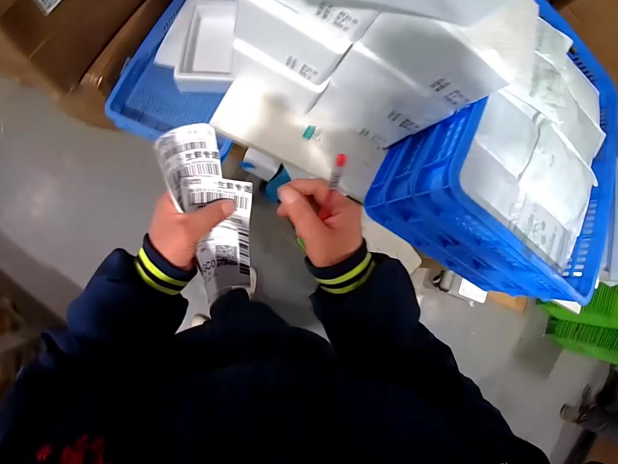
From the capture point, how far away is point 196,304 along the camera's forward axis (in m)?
1.28

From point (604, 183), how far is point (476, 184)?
0.37 metres

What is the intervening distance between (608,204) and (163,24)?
135.0 cm

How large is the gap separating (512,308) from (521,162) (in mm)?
1371

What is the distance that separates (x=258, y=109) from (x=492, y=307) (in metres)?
1.53

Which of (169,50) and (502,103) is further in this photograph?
(169,50)

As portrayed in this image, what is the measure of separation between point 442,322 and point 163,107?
60.51 inches

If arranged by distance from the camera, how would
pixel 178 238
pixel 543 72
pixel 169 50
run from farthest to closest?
pixel 169 50 > pixel 543 72 > pixel 178 238

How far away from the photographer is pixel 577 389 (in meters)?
1.67

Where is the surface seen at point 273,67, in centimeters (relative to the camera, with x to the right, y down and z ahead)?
(-6.4, -27.3, 52.7)

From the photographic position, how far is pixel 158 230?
12.13 inches

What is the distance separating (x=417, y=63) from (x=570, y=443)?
2607mm

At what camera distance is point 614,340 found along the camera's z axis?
45.79 inches

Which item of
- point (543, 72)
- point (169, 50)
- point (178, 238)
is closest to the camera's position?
point (178, 238)

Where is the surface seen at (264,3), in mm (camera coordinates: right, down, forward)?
(-67, -310, 394)

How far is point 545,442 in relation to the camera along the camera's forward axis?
60.57 inches

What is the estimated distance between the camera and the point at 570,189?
505mm

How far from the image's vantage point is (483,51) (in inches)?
12.82

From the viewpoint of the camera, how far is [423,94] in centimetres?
44.9

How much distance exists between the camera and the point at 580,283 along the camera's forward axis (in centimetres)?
48.6

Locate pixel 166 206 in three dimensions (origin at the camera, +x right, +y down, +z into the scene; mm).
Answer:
(-139, -24, 313)

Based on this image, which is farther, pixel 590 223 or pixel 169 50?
pixel 169 50
